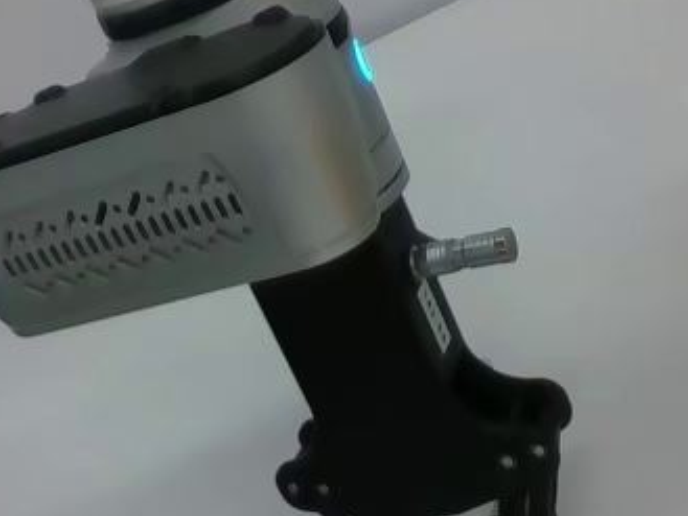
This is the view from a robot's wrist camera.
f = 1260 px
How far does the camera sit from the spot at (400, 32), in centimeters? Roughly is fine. approximately 84 centimeters
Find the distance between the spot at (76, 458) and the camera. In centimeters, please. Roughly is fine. approximately 57 centimeters
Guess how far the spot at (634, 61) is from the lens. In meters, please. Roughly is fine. approximately 0.68 meters
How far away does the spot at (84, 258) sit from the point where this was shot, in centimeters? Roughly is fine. approximately 29 centimeters
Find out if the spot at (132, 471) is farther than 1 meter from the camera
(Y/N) N
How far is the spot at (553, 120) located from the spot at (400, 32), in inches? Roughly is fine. approximately 8 inches
